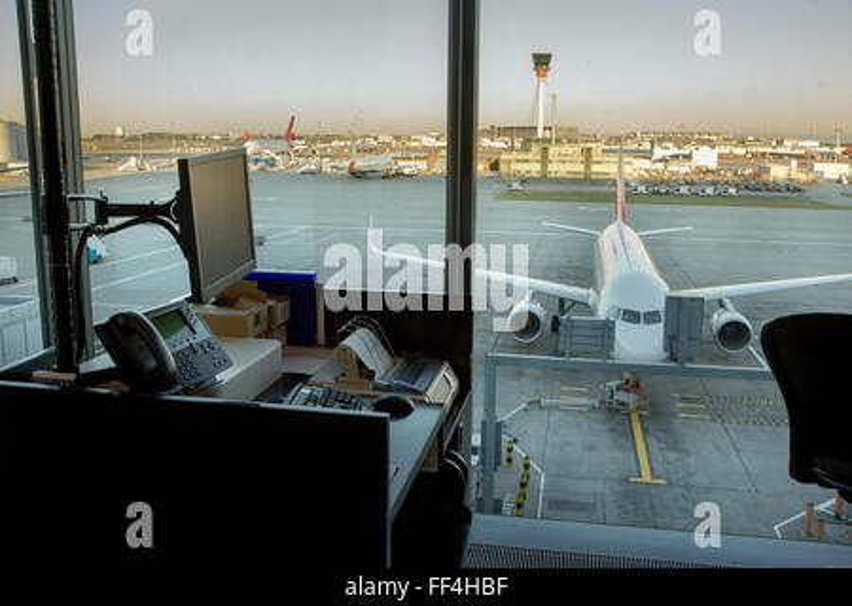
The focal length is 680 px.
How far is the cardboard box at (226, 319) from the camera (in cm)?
187.9
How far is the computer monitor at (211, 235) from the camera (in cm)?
149.7
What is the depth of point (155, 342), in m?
1.230
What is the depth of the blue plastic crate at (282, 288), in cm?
215.4
